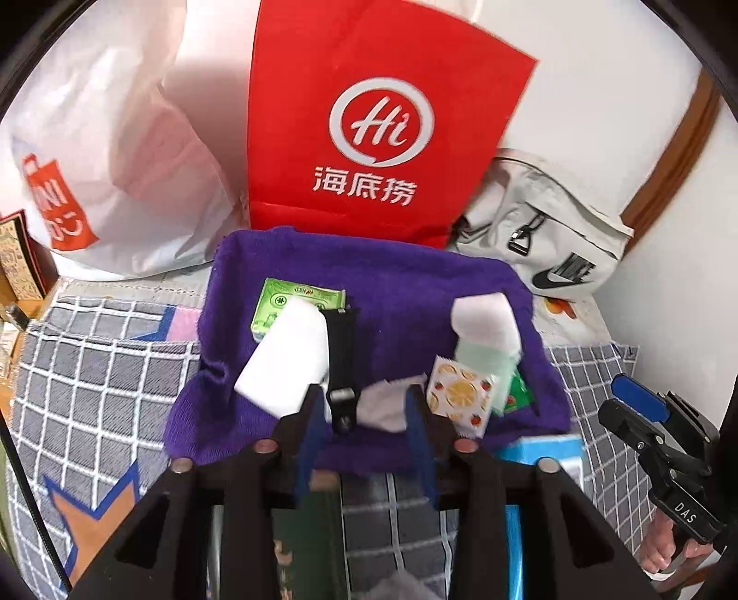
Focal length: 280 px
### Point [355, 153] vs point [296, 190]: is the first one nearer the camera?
Yes.

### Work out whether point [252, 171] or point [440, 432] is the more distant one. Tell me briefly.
Of point [252, 171] and point [440, 432], the more distant from the viewpoint is point [252, 171].

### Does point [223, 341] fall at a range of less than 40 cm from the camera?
Yes.

